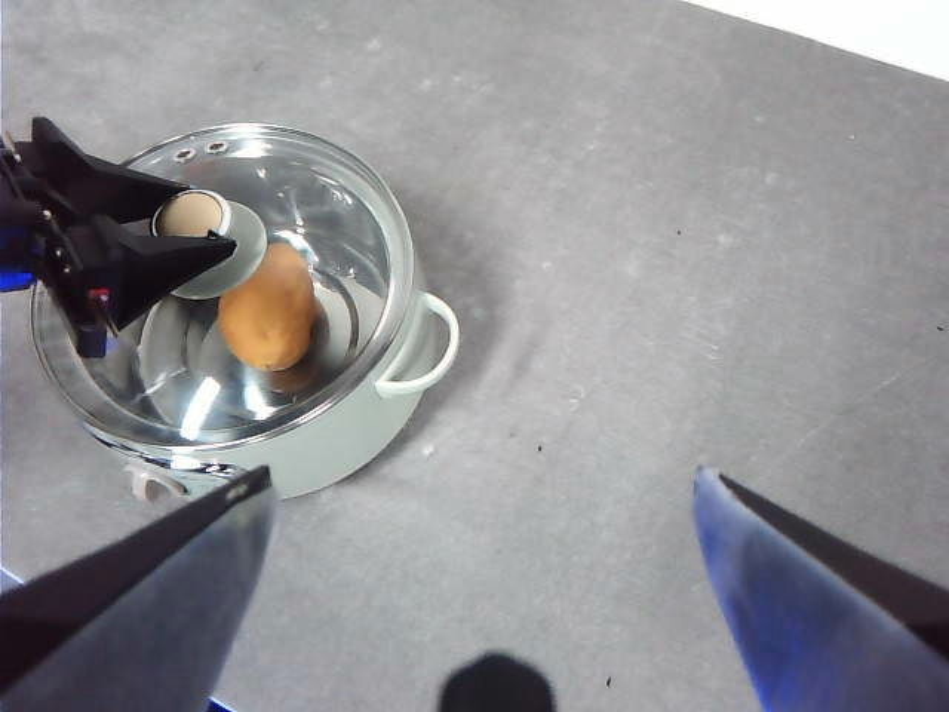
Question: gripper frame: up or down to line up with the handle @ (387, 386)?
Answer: down

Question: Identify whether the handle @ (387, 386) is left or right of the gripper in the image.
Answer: left

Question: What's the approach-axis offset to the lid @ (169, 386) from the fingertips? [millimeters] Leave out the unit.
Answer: 337

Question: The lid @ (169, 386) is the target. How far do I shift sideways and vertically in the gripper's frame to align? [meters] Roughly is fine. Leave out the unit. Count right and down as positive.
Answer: [-0.23, 0.13]

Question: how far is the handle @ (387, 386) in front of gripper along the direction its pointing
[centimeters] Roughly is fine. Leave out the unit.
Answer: 26

